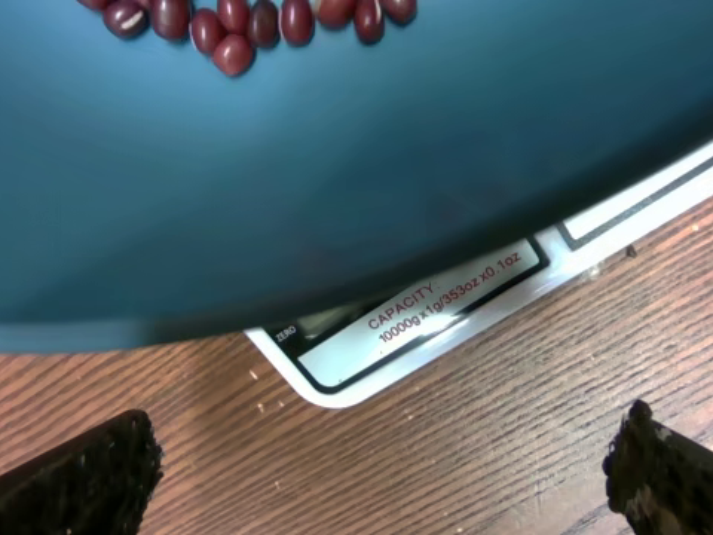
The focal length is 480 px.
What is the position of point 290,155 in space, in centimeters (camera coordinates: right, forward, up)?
(-1.6, 12.1, 2.8)

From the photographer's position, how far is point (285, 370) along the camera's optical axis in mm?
129

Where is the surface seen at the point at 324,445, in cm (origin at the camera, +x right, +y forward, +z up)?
(-1.0, 15.1, -5.5)

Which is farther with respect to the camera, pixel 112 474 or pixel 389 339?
pixel 389 339

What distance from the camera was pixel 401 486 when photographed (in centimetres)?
14.9

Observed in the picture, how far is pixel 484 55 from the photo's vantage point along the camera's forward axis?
110mm

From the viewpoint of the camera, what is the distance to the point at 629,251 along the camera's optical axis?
0.397 feet

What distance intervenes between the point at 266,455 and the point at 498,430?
0.073 metres

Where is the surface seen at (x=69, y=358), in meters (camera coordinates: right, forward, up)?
(-0.092, 0.161, -0.029)

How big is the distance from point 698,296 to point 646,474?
0.197 ft

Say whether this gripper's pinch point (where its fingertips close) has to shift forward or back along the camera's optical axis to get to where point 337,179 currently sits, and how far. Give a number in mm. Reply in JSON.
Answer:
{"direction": "forward", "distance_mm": 20}

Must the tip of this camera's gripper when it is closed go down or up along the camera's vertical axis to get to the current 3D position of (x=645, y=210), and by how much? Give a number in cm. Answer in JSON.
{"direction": "up", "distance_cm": 4.7}

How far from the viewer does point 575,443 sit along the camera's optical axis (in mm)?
135

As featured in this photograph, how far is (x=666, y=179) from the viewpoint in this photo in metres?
0.103

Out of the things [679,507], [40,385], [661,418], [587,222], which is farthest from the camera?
[40,385]

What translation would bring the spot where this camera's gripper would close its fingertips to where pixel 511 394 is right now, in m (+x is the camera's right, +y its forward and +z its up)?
(0.038, 0.041, -0.003)

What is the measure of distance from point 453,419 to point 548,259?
0.058m

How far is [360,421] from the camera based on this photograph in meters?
0.147

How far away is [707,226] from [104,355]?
0.179 meters

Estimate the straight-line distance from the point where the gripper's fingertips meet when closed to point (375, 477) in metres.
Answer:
0.064

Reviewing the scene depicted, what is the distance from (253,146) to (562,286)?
0.292ft

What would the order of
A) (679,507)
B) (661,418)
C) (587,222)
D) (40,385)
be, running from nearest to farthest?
(679,507), (587,222), (661,418), (40,385)

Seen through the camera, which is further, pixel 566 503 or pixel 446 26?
pixel 566 503

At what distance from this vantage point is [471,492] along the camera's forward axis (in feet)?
0.476

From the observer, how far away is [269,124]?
0.411 feet

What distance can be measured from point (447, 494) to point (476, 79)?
4.71 inches
